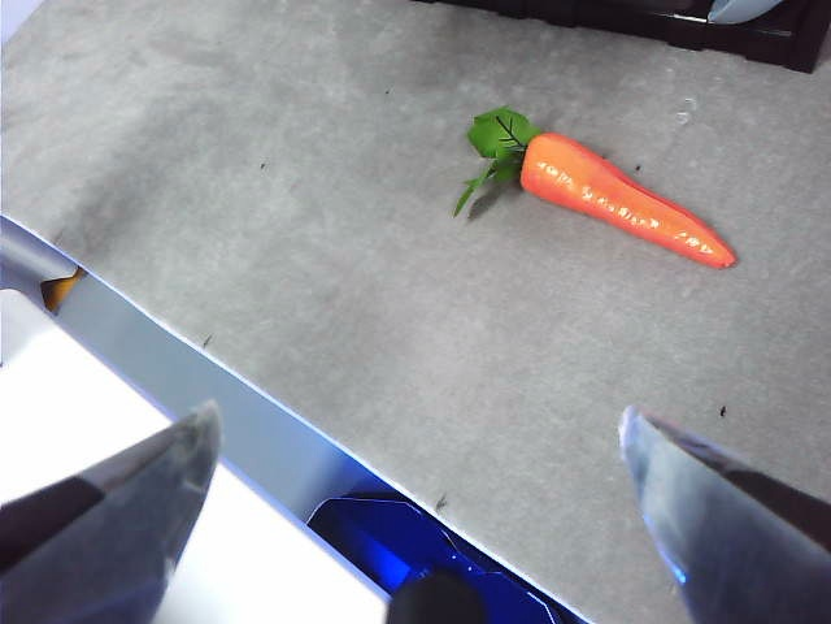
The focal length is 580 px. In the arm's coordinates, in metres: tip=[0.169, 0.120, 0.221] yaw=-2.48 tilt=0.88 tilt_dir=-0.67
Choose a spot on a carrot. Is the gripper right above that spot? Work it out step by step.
Carrot: pixel (561, 172)
Spot straight below the gripper: (530, 536)
Offset right in the picture: about 0.039 m
Offset up in the picture: about 0.207 m
Picture right, in the arm's axes = (cos(yaw), sin(yaw)) = (cos(-2.48), sin(-2.48)) = (-0.789, -0.614)
Picture up, in the arm's axes = (-sin(yaw), cos(yaw)) = (0.614, -0.789)
Move = offset right * picture right + offset up * picture up = 0.039 * (-0.789, -0.614) + 0.207 * (0.614, -0.789) = (0.096, -0.187) m
New position = tip + move = (0.169, 0.120) + (0.096, -0.187) = (0.265, -0.067) m
Distance to move = sqrt(0.096^2 + (-0.187)^2) = 0.210 m
Lined up (within 0.02 m)? 0.210 >= 0.02, so no
